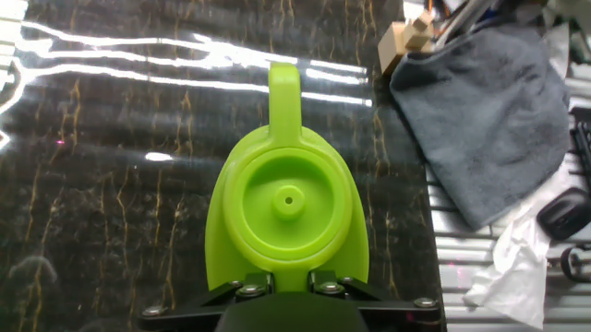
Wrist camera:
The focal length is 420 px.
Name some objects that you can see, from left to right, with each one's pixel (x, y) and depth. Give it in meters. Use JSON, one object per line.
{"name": "wooden block", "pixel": [391, 49], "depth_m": 0.639}
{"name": "wooden block", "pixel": [413, 39], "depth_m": 0.615}
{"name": "wooden block", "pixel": [422, 22], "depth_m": 0.590}
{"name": "gray cloth", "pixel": [488, 111], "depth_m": 0.655}
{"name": "white tissue", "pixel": [513, 286], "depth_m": 0.603}
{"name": "black computer mouse", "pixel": [562, 218], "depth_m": 0.634}

